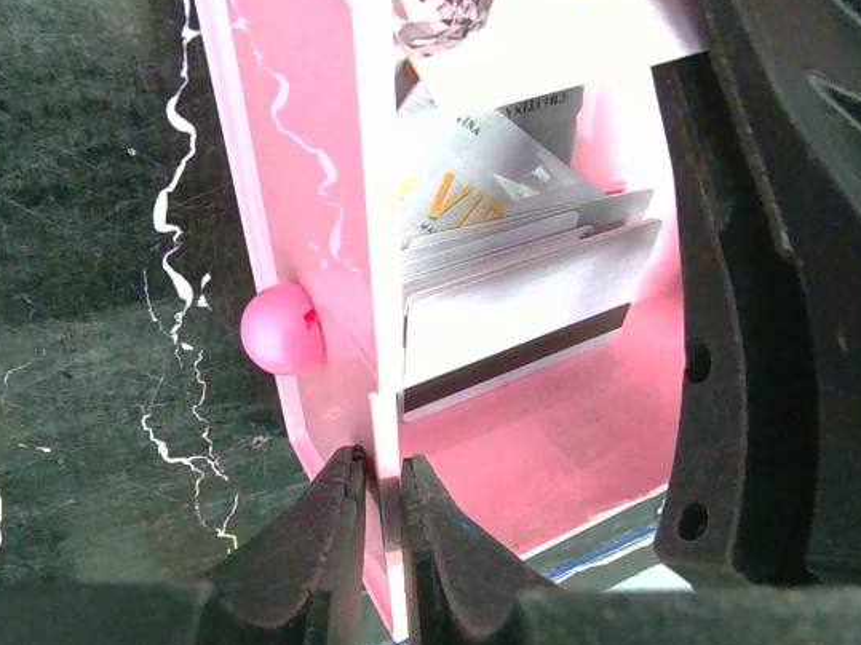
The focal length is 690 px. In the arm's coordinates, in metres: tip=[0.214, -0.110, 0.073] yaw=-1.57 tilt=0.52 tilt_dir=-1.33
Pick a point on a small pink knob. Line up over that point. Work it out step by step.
Small pink knob: pixel (278, 324)
Spot straight below the gripper: (275, 312)
Error right in the picture ≈ -0.015 m
Error up in the picture ≈ 0.035 m
Picture right, in the arm's axes = (cos(yaw), sin(yaw)) = (cos(-1.57), sin(-1.57)) = (0.001, -1.000)
Picture up, in the arm's axes = (-sin(yaw), cos(yaw)) = (1.000, 0.001)
Move = error right × picture right + error up × picture up = -0.015 × (0.001, -1.000) + 0.035 × (1.000, 0.001) = (0.035, 0.015) m
Goal = tip + move = (0.214, -0.110) + (0.035, 0.015) = (0.249, -0.095) m
Distance to move = √(0.035² + 0.015²) = 0.038 m
Lined up already (within 0.02 m)? 0.038 ≥ 0.02, so no
